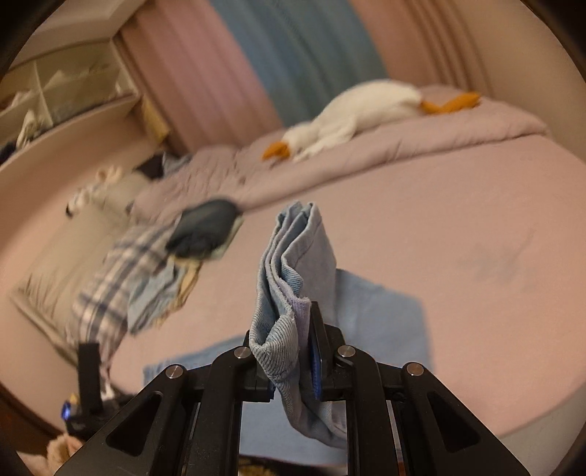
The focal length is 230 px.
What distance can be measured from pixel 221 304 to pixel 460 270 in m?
0.437

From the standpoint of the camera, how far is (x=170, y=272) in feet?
1.876

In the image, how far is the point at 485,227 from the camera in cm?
26.7

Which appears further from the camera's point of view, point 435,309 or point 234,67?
point 234,67

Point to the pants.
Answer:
[293,271]

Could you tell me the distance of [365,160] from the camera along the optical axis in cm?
57.6

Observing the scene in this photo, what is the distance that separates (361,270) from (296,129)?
73.4 centimetres

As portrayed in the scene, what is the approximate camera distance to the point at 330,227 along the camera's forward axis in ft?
1.572

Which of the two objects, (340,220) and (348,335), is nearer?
(348,335)

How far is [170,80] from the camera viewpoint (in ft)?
3.597

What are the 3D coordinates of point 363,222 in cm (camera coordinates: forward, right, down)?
(43.6, 14.3, -5.7)

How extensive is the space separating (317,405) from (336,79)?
4.765ft

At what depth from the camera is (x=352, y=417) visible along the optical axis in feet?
0.172

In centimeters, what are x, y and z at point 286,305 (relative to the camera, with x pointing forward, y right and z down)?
(9.7, -0.3, 2.4)

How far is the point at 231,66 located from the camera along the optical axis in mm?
1062

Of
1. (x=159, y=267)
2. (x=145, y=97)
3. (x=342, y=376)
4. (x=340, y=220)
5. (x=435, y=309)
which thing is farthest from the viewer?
(x=145, y=97)

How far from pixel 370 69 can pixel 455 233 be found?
1.244m

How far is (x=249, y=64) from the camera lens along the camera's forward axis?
1.053 m
